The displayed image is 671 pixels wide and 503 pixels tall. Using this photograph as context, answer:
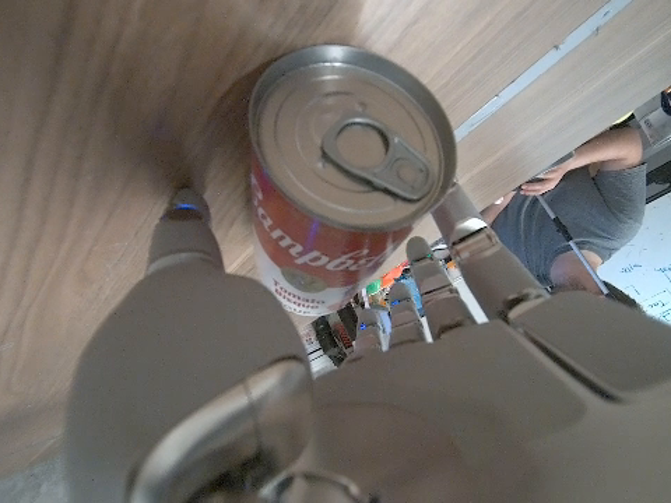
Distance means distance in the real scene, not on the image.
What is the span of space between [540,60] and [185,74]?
0.197 metres

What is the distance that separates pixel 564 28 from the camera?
0.176 meters

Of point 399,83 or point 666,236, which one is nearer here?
point 399,83

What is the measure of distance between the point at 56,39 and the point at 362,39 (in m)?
0.094

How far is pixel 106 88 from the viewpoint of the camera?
3.52 inches

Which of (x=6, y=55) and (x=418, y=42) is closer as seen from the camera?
(x=6, y=55)

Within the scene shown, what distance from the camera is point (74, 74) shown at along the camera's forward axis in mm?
83

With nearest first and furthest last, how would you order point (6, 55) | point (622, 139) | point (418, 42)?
point (6, 55)
point (418, 42)
point (622, 139)

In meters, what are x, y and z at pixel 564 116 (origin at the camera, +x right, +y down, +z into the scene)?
(0.200, -0.108, 0.291)

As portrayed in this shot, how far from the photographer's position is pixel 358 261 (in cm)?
10.8

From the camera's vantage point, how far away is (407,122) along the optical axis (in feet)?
0.353

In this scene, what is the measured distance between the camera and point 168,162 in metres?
0.121

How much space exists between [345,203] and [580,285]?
139.8 centimetres

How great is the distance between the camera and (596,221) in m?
1.145

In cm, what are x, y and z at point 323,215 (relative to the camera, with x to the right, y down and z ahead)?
(-0.4, -0.9, 8.9)

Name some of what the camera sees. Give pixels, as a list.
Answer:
- soup can (350,159)

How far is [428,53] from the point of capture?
14.2 cm

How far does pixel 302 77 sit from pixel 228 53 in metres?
0.024
